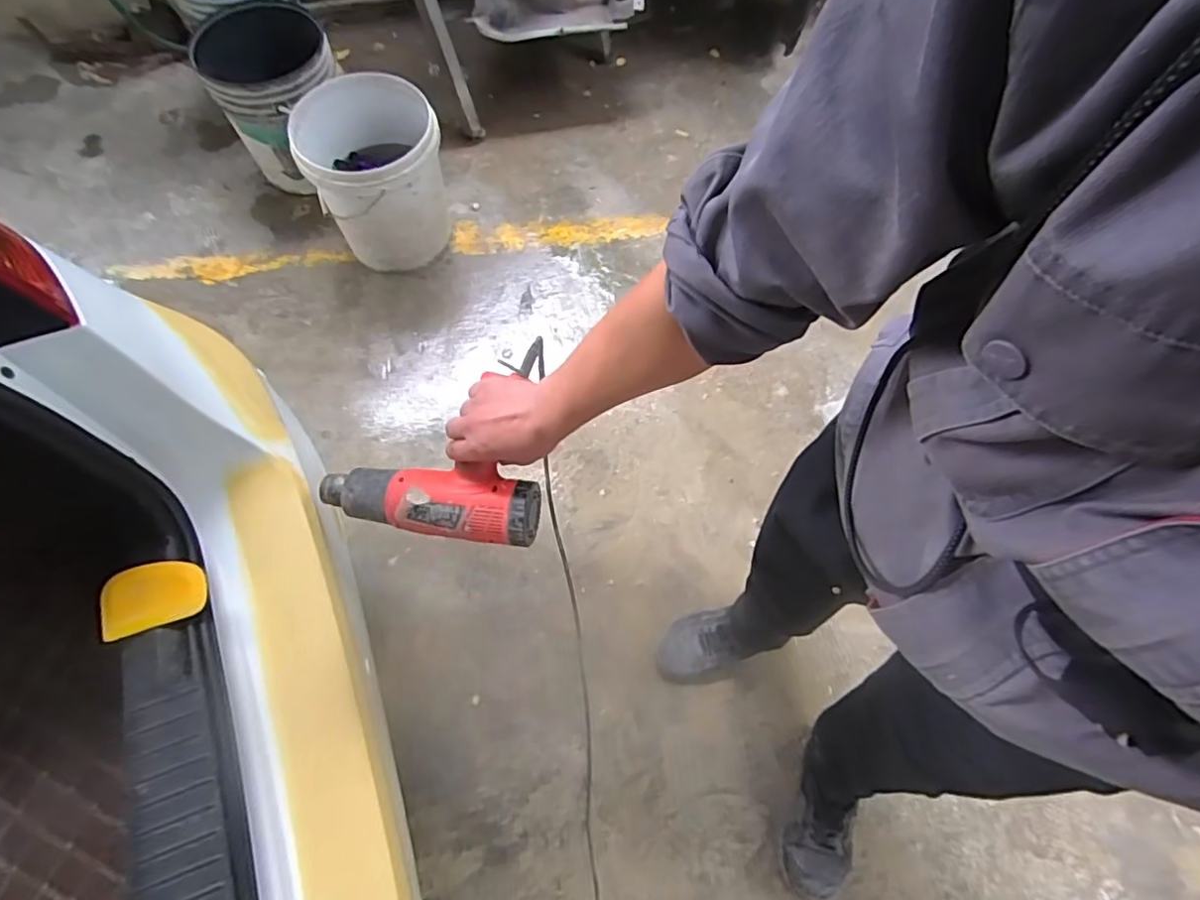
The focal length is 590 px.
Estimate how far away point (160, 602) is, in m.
0.577
